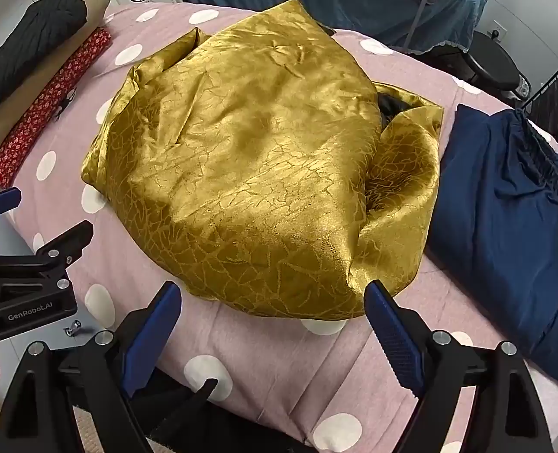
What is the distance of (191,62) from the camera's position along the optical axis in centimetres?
23.4

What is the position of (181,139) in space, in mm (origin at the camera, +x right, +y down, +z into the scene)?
(-81, -71, 201)

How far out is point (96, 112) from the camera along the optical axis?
0.41 metres

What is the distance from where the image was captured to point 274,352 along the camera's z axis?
0.30 metres

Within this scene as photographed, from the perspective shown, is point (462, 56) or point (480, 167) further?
point (462, 56)

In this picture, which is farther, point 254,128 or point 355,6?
point 355,6

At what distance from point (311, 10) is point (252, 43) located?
2.909 ft

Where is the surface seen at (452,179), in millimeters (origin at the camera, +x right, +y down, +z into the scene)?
(224, -57, 286)

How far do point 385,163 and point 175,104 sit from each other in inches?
8.64

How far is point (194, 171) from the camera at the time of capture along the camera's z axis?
18.6 centimetres

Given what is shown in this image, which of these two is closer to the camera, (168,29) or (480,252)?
(480,252)

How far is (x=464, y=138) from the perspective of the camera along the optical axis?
0.31 m

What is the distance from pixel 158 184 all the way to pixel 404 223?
0.18 meters

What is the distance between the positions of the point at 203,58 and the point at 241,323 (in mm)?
311

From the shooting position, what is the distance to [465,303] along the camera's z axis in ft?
0.91

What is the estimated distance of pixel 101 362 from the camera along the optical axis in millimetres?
63

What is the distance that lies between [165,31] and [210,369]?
68.2cm

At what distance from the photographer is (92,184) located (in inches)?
12.00

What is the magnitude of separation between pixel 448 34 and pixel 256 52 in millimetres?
894

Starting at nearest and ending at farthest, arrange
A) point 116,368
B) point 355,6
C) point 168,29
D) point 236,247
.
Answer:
point 116,368 < point 236,247 < point 168,29 < point 355,6

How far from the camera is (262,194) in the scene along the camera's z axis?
168mm

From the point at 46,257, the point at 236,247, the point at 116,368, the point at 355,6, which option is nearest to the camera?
the point at 116,368

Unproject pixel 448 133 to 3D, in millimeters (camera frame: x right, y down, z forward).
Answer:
(266, -141, 334)
